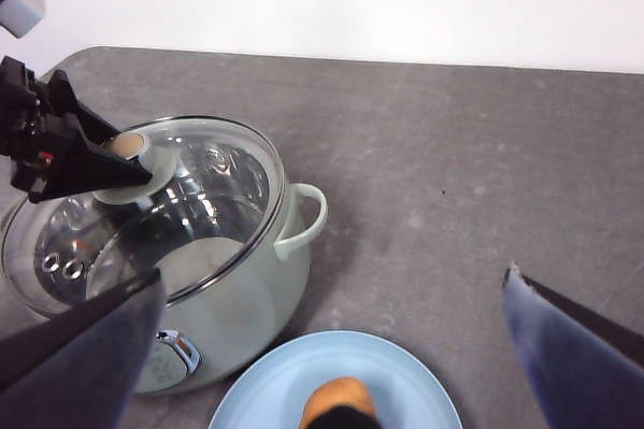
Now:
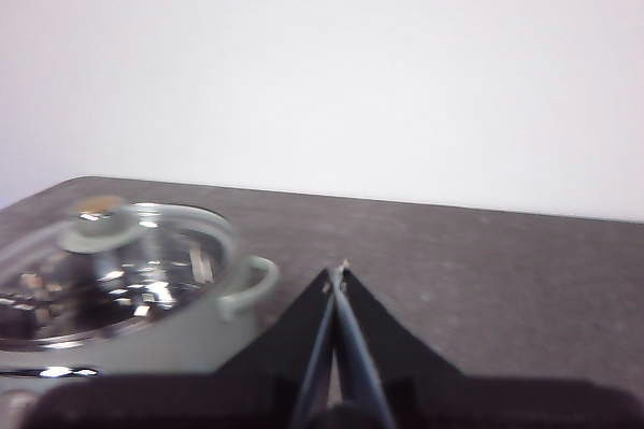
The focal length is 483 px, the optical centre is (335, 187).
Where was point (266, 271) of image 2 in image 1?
[317, 202]
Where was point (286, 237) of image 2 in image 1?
[321, 119]
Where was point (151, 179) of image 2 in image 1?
[161, 47]
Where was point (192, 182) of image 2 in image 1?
[207, 49]
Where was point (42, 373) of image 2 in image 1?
hidden
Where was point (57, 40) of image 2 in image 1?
out of view
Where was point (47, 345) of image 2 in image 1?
hidden
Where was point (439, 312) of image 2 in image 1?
[494, 208]
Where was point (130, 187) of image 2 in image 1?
[142, 59]
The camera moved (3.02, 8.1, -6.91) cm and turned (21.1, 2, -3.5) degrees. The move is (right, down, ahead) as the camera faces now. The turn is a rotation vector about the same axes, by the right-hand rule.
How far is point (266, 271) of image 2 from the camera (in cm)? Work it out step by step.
In image 1: (317, 202)
Lens distortion: small
With the camera's turn undone = (317, 202) rotated by (-21.1, -2, 3.5) degrees = (291, 389)
Shift in y = 389 - 271 = 118 px
Pixels from centre = 389 - 187 = 202 px
Depth = (focal length × move down - pixels from centre × move ahead) / shift = (483 × 8.1 - 202 × (-6.91)) / 118 = (3912.3 - (-1395.82)) / 118 = 5308.12 / 118 = 45.0 cm
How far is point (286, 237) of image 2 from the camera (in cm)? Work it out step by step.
In image 1: (321, 119)
Lens distortion: small
With the camera's turn undone = (321, 119) rotated by (-21.1, -2, 3.5) degrees = (302, 298)
Shift in y = 298 - 237 = 61 px
Pixels from centre = 298 - 187 = 111 px
Depth = (focal length × move down - pixels from centre × move ahead) / shift = (483 × 8.1 - 111 × (-6.91)) / 61 = (3912.3 - (-767.01)) / 61 = 4679.31 / 61 = 76.7 cm
